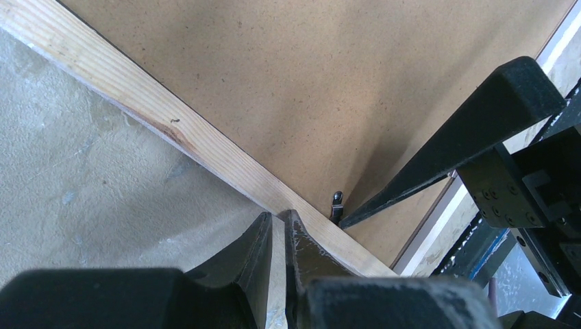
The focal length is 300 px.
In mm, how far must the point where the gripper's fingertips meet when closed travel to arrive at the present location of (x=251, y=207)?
20

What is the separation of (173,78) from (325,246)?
119mm

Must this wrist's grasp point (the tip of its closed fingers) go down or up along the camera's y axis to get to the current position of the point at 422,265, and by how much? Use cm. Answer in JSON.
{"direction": "down", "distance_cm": 6.9}

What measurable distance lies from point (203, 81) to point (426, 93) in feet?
0.473

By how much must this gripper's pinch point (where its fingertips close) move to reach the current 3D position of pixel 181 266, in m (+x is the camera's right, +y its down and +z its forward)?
(-0.050, 0.025, 0.001)

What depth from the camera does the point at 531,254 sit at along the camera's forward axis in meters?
0.152

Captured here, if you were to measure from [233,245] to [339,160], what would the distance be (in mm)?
92

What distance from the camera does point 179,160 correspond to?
0.133 meters

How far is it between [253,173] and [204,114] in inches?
1.33

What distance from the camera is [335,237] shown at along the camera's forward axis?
0.582ft

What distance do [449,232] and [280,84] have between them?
0.801 feet

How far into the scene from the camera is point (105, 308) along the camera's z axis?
0.030 m

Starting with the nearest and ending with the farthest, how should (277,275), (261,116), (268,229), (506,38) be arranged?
(268,229) < (261,116) < (277,275) < (506,38)

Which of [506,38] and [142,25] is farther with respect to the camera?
[506,38]

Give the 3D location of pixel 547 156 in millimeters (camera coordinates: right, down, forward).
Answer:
(110, -5, 127)

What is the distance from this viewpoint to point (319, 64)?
0.480 feet

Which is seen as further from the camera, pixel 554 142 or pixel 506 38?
pixel 506 38

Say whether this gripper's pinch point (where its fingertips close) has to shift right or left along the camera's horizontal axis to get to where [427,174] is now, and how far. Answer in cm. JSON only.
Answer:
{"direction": "right", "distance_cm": 6.9}

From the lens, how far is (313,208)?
165mm

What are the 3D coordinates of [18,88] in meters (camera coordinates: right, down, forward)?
(-0.093, -0.027, 0.098)

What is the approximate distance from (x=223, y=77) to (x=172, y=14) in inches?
1.14

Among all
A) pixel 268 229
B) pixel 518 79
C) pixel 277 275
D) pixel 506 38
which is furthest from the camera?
pixel 506 38

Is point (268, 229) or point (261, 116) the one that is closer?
point (268, 229)

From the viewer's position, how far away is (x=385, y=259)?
0.744 feet

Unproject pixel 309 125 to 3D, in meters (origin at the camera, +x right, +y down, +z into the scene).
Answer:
(0.007, -0.022, 0.154)

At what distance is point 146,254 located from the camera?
0.138m

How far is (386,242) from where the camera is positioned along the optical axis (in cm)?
22.1
